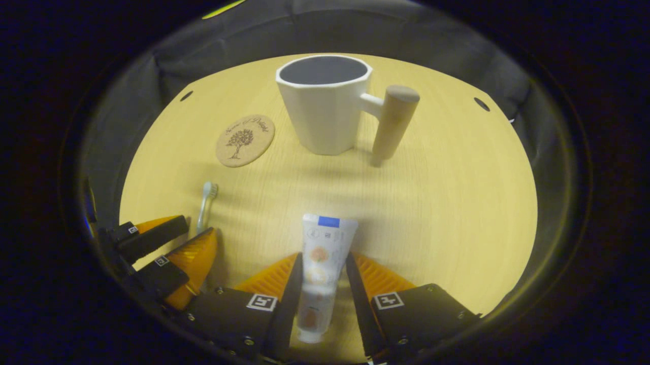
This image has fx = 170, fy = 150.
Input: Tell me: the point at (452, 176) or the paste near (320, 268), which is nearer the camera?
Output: The paste near (320, 268).
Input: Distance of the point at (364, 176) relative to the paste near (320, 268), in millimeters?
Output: 121 millimeters.
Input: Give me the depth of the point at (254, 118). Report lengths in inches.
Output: 8.8 inches.
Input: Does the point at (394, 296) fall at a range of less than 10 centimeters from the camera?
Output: Yes.
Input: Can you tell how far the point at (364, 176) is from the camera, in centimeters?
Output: 18.3 centimeters.
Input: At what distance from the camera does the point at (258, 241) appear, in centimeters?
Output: 16.2 centimeters.
